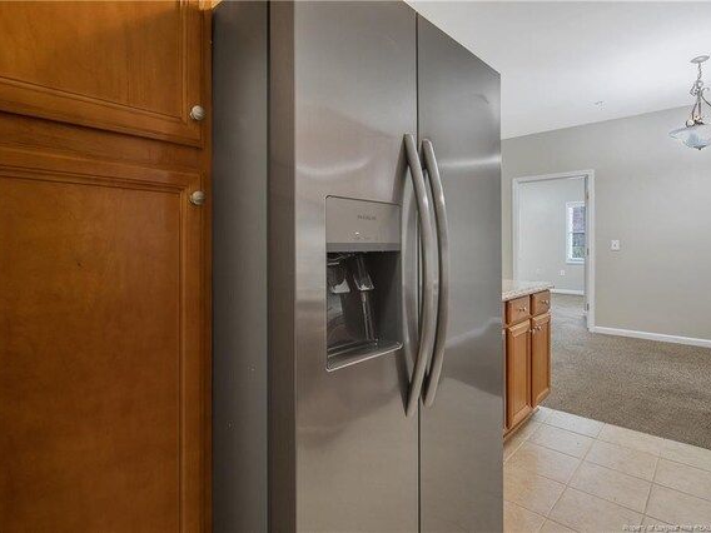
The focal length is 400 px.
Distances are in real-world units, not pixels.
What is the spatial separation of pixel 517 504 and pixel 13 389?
6.34 ft

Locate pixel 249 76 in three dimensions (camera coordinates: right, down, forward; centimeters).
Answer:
(-23, -41, 87)

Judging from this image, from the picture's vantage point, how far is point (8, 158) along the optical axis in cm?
71

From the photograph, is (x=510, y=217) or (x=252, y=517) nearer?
(x=252, y=517)

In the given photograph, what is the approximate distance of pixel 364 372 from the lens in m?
0.94

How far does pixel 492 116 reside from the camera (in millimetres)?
1380

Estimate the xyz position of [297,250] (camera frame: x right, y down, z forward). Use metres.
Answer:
(-0.11, -0.03, 0.79)

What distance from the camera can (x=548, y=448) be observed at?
2303mm

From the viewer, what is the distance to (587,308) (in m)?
5.26

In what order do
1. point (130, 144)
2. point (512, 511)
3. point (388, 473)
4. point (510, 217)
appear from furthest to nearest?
point (510, 217) > point (512, 511) > point (388, 473) > point (130, 144)

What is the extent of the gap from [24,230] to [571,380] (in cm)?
372

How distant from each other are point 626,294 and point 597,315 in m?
0.41

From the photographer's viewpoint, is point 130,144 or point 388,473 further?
point 388,473

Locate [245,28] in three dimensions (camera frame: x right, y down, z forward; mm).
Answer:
(-237, -516, 875)

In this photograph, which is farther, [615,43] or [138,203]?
[615,43]

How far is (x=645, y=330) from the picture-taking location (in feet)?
15.6

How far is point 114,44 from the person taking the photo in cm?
81

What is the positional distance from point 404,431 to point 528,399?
1652mm

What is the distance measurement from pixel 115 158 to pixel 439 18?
2594mm

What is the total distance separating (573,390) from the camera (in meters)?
3.15

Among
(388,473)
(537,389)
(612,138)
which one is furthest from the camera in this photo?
(612,138)

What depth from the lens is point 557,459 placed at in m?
2.18

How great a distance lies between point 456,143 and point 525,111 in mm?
4022
